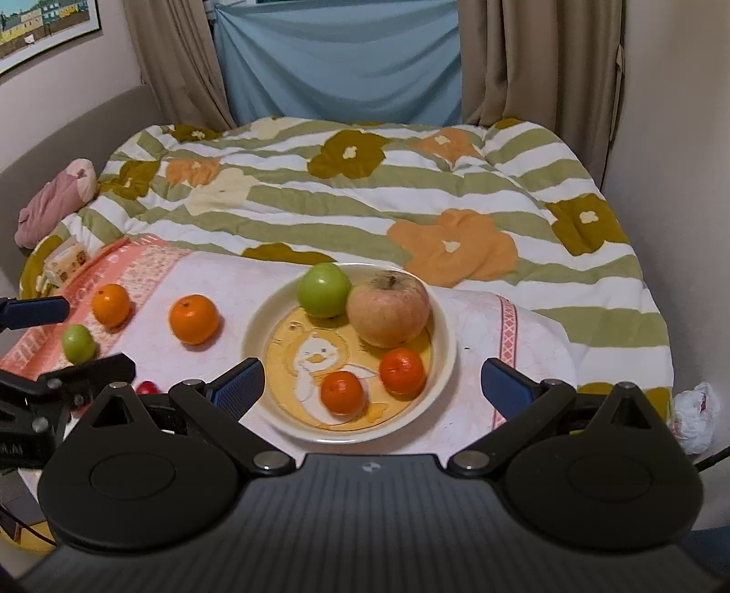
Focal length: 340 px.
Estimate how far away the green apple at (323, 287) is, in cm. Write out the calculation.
True size ≈ 5.6 cm
Edge pixels: (315, 317), (331, 262)
Size in the image = √((331 − 315)² + (317 − 262)²) = 57 px
Depth = focal length × true size / size in the image = 340 × 5.6 / 57 = 33.4 cm
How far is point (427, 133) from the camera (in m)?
1.125
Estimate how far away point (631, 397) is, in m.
0.068
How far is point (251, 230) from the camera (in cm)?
83.2
